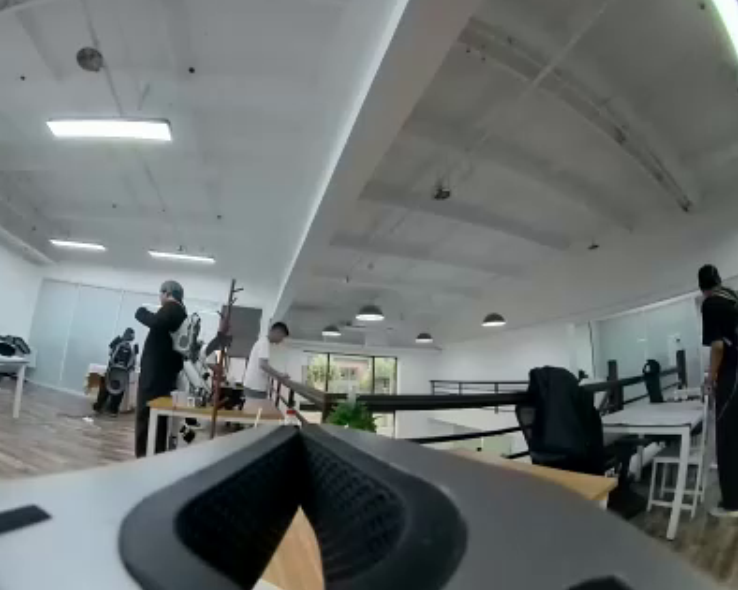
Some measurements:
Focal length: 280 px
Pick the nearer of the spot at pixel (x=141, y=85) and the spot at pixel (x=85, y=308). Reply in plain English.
That's the spot at pixel (x=141, y=85).
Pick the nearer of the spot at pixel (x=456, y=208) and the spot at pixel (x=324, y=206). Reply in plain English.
That's the spot at pixel (x=324, y=206).
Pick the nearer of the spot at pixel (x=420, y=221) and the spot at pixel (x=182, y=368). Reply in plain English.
That's the spot at pixel (x=182, y=368).
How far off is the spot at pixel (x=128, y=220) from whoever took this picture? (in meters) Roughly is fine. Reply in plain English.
Roughly 4.0 meters from the viewpoint.
